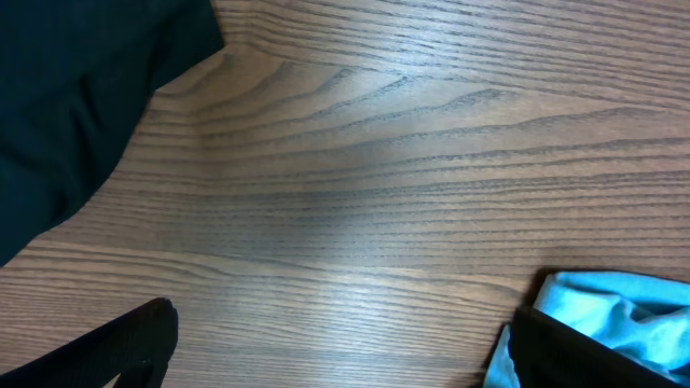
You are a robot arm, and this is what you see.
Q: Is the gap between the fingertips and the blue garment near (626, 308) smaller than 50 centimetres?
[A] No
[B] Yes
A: [B] Yes
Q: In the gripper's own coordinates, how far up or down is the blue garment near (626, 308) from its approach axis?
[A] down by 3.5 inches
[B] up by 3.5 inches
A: [A] down by 3.5 inches
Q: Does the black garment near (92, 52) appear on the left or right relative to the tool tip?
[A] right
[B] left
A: [B] left
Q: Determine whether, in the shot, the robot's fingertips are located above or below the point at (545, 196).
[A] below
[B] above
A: [A] below
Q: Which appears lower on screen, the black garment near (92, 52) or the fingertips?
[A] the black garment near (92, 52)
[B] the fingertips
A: [B] the fingertips
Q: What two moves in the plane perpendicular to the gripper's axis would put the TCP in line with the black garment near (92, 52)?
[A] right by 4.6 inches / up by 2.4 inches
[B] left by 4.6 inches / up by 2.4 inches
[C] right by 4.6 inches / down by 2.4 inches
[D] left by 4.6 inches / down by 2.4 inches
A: [B] left by 4.6 inches / up by 2.4 inches
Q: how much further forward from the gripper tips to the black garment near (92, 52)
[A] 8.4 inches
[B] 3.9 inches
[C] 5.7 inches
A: [B] 3.9 inches
